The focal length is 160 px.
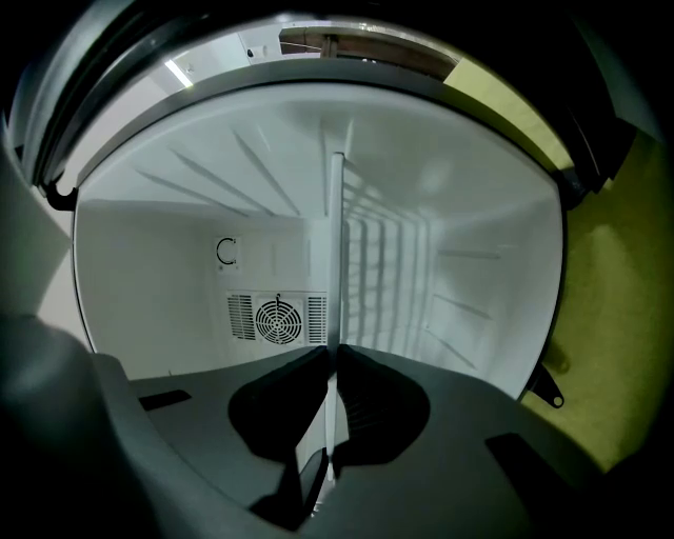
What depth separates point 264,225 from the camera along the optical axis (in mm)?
240

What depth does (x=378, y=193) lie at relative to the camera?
13.8cm

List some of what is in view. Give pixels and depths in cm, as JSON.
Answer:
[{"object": "round fan vent", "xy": [277, 317], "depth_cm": 25.2}]

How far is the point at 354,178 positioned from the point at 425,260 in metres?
0.178

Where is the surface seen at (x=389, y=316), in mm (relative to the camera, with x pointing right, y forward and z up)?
(95, 262, -89)

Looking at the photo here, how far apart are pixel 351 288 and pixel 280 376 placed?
0.204 m

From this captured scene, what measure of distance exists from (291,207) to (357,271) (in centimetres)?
14.0

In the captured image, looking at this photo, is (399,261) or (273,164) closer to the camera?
(273,164)

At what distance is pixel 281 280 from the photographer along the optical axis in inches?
9.91

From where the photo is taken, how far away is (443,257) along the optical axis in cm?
20.1

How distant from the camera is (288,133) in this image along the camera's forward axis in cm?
6.1

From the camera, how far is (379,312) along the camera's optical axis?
0.262 m

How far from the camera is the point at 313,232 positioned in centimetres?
24.6

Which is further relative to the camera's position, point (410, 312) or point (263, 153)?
point (410, 312)

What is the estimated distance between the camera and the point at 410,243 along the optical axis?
233 millimetres

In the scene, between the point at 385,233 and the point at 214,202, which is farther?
the point at 385,233

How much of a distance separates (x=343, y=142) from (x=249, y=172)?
80mm

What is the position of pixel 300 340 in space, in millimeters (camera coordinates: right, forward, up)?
(-60, 261, -132)
